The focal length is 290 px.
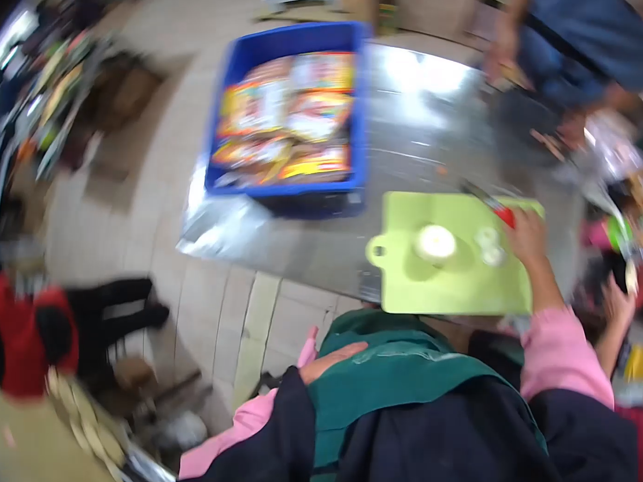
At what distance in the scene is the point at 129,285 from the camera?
5.113 ft

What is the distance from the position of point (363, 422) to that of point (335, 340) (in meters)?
0.46

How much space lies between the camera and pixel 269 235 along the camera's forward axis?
60.2cm

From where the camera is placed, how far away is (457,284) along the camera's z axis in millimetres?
488

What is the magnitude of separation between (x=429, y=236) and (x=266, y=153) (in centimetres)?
34.0

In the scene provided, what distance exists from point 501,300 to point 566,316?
17.9cm

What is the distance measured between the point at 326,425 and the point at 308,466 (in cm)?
4.2

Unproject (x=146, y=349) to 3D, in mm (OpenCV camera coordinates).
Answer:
(-1159, 646, 1476)

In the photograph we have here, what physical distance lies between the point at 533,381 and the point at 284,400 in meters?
0.32

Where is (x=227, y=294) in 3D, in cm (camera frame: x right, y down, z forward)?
(-48.9, 26.5, 139.0)

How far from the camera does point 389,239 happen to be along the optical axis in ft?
1.76

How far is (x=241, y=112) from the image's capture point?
527 mm

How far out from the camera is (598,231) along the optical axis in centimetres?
48.0

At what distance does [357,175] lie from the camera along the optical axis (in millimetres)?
461

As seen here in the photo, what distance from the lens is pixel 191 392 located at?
1443 millimetres

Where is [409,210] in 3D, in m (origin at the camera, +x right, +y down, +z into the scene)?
(0.167, -0.060, 0.527)

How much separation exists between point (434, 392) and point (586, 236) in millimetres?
669

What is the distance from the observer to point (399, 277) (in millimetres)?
524
